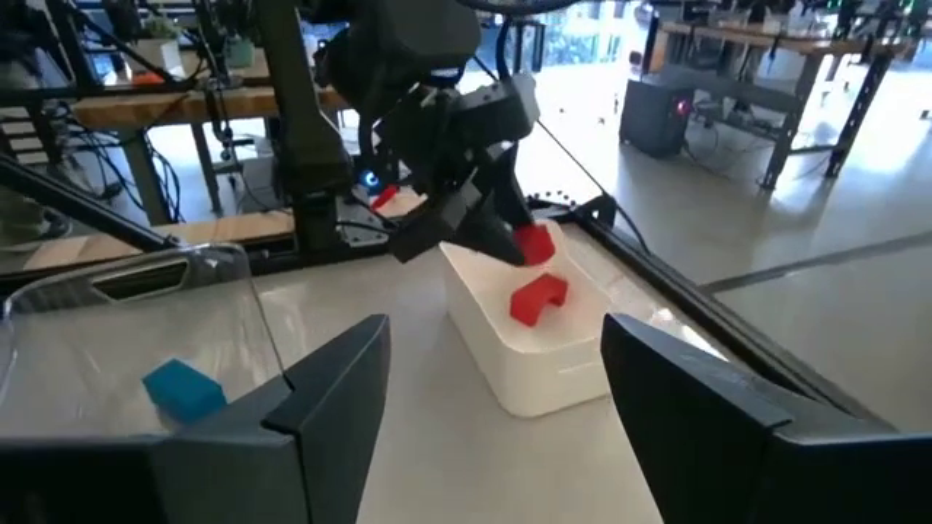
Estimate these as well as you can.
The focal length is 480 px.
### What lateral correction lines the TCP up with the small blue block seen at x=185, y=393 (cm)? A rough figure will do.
Left: 23 centimetres

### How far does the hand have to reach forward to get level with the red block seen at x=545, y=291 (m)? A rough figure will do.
~0.36 metres

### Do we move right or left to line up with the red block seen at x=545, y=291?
Right

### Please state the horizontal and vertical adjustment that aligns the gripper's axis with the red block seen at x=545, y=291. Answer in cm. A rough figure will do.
Right: 7 centimetres, down: 15 centimetres

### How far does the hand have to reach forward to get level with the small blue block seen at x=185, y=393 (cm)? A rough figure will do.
~21 centimetres

